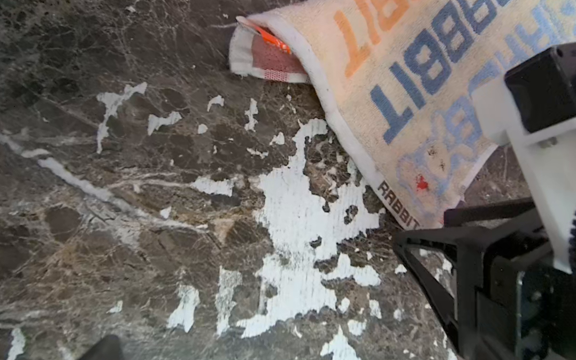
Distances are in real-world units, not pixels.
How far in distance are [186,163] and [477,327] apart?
17.7cm

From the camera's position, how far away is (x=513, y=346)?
165 mm

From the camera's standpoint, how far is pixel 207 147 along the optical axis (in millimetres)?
224

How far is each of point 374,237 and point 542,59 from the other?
15.3 centimetres

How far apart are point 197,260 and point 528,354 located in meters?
0.17

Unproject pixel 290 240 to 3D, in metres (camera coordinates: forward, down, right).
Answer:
(0.243, 0.037, 0.002)

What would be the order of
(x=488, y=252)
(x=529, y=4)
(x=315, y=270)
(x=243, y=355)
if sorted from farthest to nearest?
(x=529, y=4) > (x=315, y=270) > (x=243, y=355) > (x=488, y=252)

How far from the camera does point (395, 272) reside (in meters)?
0.28

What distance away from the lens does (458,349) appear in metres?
0.20

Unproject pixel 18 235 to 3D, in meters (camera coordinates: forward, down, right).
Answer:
(0.186, 0.025, -0.135)

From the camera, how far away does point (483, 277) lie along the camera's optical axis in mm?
174

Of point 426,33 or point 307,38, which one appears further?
point 426,33

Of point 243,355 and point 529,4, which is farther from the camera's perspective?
point 529,4

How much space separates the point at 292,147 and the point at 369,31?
0.10 metres

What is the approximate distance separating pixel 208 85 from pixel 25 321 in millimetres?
150

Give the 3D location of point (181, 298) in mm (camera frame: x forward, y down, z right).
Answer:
(215, 63, -62)

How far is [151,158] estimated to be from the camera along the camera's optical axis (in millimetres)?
211

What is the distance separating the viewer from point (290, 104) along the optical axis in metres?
0.25

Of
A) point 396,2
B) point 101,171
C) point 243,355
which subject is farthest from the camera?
point 396,2

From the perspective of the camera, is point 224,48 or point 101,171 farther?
point 224,48

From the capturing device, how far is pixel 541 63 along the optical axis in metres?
0.15

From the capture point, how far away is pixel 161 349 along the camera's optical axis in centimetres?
21.0

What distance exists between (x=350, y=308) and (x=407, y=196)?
3.52 inches
